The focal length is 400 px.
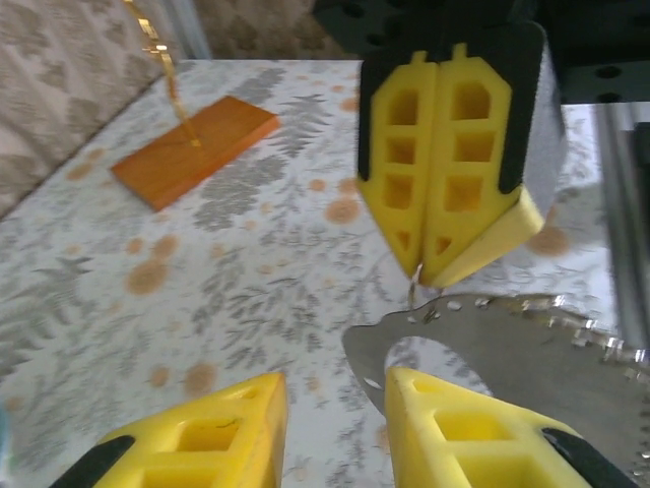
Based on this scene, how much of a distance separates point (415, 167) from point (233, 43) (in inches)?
31.30

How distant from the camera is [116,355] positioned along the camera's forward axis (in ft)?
1.178

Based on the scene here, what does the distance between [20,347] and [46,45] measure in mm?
432

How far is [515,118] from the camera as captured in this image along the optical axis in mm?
95

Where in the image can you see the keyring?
(413, 291)

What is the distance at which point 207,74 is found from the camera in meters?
0.714

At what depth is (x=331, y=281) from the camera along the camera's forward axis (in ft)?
1.238

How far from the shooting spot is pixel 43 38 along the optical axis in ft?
1.805

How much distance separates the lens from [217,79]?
0.692 meters

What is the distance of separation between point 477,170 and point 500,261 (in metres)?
0.288

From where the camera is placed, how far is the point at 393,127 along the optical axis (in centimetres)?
11.6

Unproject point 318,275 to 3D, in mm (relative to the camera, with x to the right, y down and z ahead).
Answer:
(-10, 29, 384)

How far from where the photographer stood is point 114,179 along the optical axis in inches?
21.38

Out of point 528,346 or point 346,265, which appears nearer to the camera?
point 528,346

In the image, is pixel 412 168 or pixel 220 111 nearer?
pixel 412 168

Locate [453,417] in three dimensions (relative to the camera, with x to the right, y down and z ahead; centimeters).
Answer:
(2.3, 3.1, 7.1)

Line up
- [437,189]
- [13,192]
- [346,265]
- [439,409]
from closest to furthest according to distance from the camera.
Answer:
[439,409] < [437,189] < [346,265] < [13,192]

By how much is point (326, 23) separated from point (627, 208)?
38.5cm
